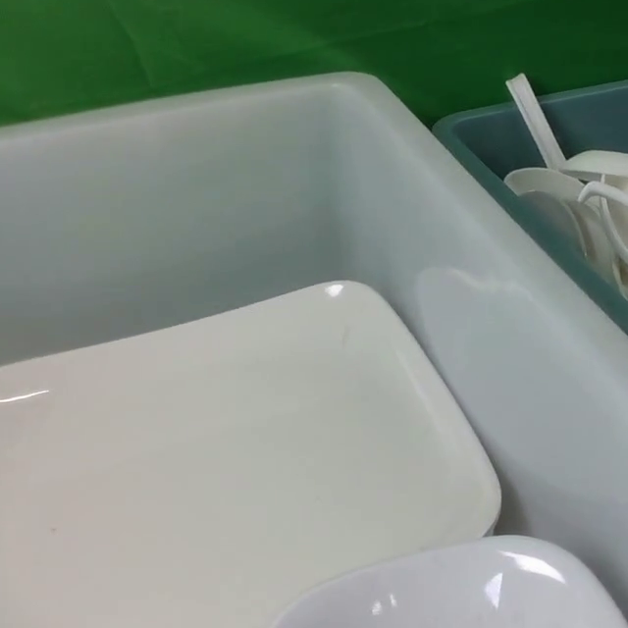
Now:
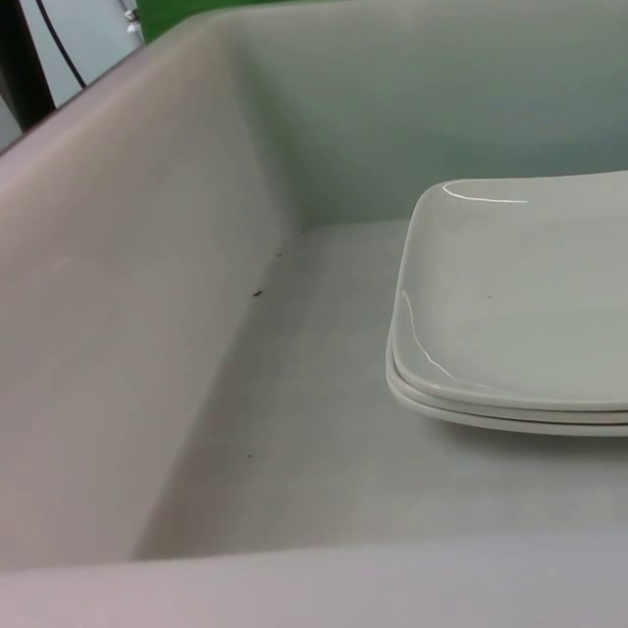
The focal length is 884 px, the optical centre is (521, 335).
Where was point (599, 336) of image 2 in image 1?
[186, 557]
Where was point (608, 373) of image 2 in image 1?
[199, 609]
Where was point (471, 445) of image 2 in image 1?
out of view
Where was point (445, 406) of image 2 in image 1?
out of view
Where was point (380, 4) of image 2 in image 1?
out of view
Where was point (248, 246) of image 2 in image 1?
out of view
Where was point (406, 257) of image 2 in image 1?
out of view
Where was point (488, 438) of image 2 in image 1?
out of view
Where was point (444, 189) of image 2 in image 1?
out of view
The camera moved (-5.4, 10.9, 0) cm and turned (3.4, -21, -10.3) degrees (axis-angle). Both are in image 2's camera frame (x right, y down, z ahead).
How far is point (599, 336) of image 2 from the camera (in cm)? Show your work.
Match in image 1: (186, 557)
Lens distortion: small
With the camera's turn undone = (186, 557) rotated by (-3.4, 21, 10.3) degrees = (485, 564)
Parallax in y = 564 - 336 = 228 px
Pixels from centre = 564 - 335 = 229 px
Depth = (focal length × move down - pixels from centre × move ahead) / parallax = (884 × 10.9 - 229 × 0) / 228 = (9635.6 - 0) / 228 = 9635.6 / 228 = 42.3 cm
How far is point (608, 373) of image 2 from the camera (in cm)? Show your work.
Match in image 1: (199, 609)
Lens distortion: small
With the camera's turn undone = (199, 609) rotated by (-3.4, 21, 10.3) degrees = (487, 615)
Parallax in y = 615 - 373 = 242 px
Pixels from centre = 615 - 335 = 280 px
Depth = (focal length × move down - pixels from centre × move ahead) / parallax = (884 × 10.9 - 280 × 0) / 242 = (9635.6 - 0) / 242 = 9635.6 / 242 = 39.8 cm
